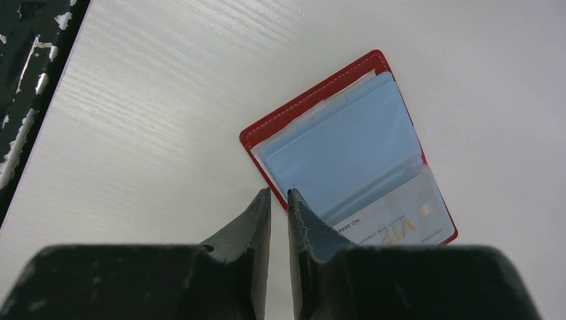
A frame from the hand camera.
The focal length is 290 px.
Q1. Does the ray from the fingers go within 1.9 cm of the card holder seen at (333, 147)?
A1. no

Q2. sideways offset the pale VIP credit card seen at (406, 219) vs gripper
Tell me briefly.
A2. Approximately 8.9 cm to the right.

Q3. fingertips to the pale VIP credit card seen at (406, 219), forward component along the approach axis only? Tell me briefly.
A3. 1.4 cm along the approach axis.

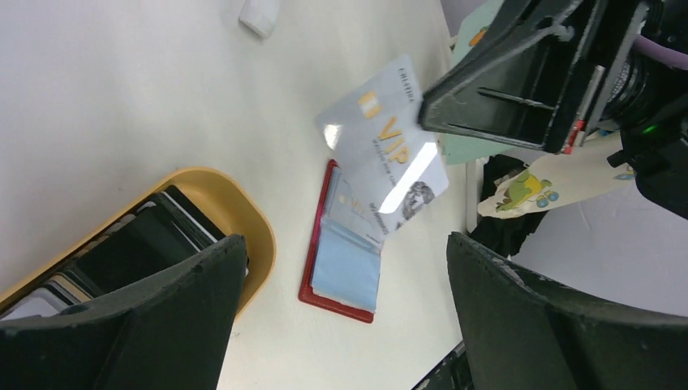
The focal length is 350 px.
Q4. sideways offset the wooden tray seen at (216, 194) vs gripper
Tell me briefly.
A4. Approximately 10.2 cm to the left.

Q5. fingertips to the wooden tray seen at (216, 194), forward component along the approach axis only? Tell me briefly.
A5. 9.5 cm along the approach axis.

